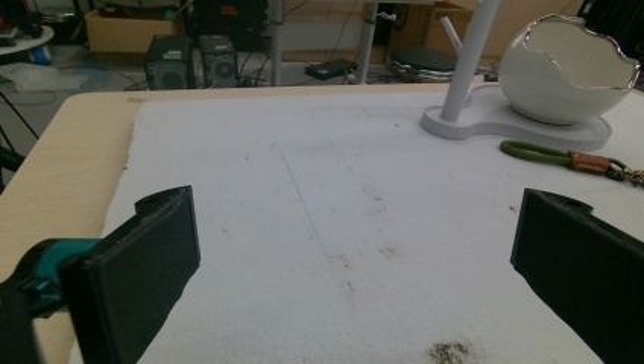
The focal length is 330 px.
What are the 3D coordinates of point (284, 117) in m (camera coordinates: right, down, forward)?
(-0.042, -0.072, 0.370)

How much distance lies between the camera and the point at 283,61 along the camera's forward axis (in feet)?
8.291

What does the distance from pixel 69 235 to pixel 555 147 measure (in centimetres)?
47.1

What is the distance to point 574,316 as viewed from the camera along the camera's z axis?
0.238 ft

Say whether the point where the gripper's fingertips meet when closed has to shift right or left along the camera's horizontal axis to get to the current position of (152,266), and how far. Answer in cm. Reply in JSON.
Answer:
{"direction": "left", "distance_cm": 4.4}

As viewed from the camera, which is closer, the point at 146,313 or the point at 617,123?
the point at 146,313

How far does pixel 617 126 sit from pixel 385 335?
483 mm

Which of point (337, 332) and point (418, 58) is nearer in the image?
point (337, 332)

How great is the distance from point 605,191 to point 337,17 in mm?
2059

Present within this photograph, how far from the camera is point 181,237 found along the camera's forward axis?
0.255 ft

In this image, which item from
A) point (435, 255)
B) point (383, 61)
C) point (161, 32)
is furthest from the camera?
point (383, 61)

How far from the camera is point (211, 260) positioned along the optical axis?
20.7 cm

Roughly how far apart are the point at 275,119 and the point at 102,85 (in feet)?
6.800

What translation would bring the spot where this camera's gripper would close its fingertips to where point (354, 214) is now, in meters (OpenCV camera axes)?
(0.015, 0.017, 0.138)

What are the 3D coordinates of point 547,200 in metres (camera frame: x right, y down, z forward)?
(0.055, 0.005, 0.081)

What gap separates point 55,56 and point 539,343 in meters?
2.970

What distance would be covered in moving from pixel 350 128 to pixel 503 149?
167 mm

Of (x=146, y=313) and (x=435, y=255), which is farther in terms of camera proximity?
(x=435, y=255)

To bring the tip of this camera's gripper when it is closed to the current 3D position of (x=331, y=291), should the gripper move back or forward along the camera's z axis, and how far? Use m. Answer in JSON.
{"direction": "forward", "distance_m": 0.082}

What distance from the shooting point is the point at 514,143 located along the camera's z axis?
1.177 feet

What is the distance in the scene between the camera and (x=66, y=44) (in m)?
2.432

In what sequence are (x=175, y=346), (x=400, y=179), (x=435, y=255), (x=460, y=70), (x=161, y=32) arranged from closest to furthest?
(x=175, y=346), (x=435, y=255), (x=400, y=179), (x=460, y=70), (x=161, y=32)

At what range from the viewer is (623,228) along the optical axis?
0.883 feet

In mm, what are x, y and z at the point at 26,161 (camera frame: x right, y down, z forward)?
(-270, -19, 299)

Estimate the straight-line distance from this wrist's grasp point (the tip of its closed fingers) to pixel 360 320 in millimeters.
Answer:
99

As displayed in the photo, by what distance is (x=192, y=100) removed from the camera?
15.12 inches

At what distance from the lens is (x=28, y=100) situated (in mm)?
1715
